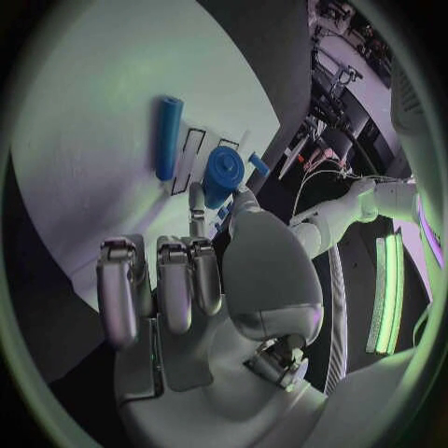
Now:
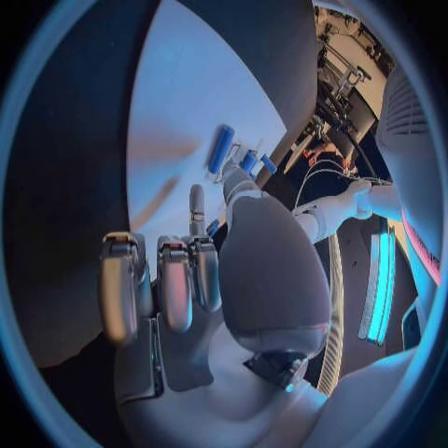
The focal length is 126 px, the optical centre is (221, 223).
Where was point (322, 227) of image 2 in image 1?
[325, 236]
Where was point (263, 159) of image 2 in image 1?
[253, 158]
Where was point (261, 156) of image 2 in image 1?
[251, 153]
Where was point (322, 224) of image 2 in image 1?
[325, 232]
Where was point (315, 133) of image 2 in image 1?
[310, 136]
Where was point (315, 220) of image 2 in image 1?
[316, 229]
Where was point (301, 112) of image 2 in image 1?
[295, 106]
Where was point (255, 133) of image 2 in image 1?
[237, 121]
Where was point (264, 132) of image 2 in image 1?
[251, 121]
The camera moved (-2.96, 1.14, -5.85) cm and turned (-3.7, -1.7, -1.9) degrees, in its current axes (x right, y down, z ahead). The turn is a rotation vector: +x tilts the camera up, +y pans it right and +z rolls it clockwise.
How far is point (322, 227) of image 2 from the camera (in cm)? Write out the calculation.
Match in image 1: (325, 236)
Lens distortion: too large to triangulate
Depth: about 33.6 cm
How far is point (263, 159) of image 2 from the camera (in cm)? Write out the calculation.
Match in image 1: (253, 158)
Lens distortion: too large to triangulate
Depth: about 27.4 cm
